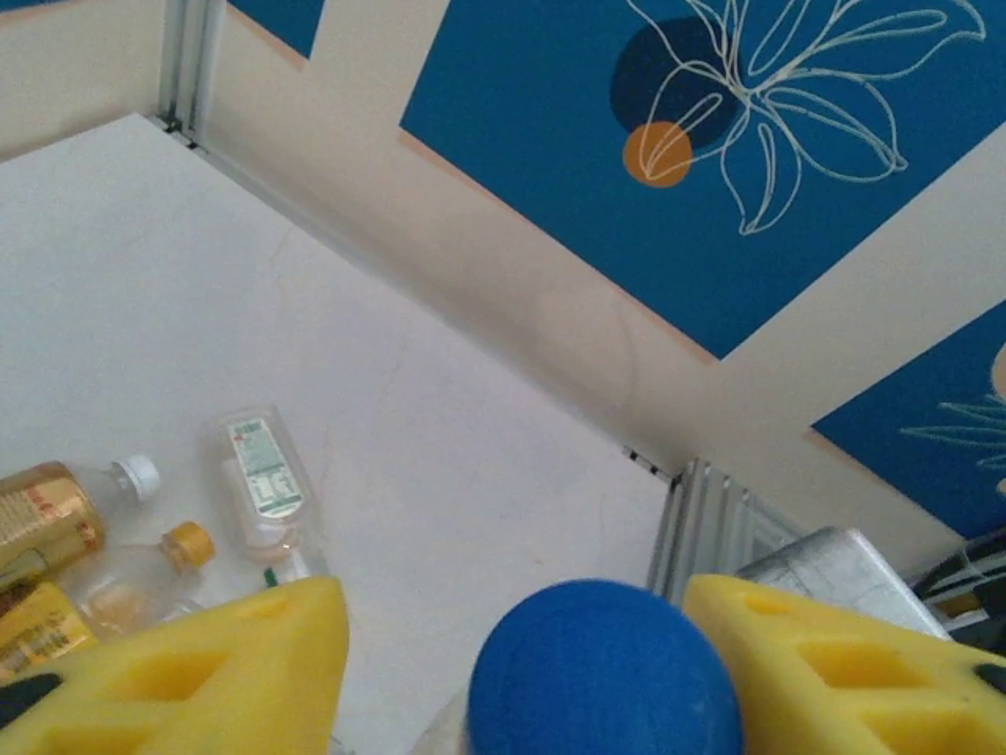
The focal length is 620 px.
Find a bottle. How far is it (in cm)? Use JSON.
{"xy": [57, 507], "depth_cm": 35.6}
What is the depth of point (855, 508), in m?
0.71
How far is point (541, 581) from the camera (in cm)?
54.9
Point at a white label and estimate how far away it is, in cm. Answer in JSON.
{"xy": [274, 488], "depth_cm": 42.6}
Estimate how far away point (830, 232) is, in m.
0.54
